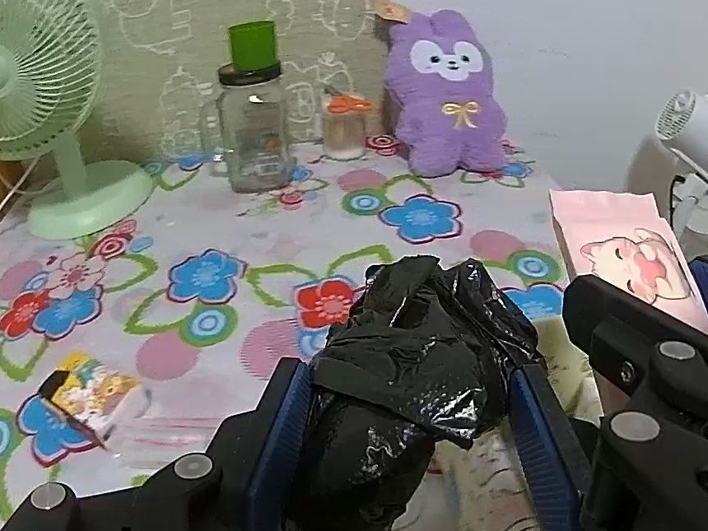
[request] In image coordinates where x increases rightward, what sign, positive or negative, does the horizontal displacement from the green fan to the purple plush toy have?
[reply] positive
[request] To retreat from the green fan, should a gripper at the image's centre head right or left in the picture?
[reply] right
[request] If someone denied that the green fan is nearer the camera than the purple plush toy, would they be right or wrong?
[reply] wrong
